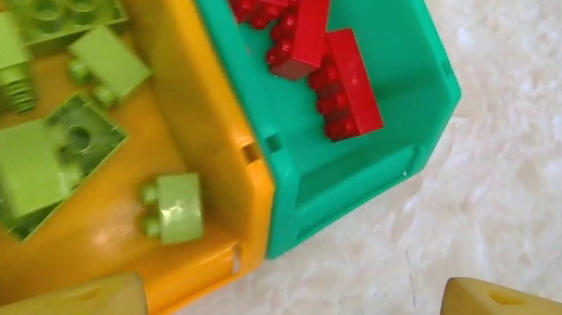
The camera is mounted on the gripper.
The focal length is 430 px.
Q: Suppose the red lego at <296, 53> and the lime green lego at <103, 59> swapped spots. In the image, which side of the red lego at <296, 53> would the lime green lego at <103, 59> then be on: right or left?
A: Right
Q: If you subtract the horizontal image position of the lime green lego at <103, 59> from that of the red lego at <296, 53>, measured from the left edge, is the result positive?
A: Yes
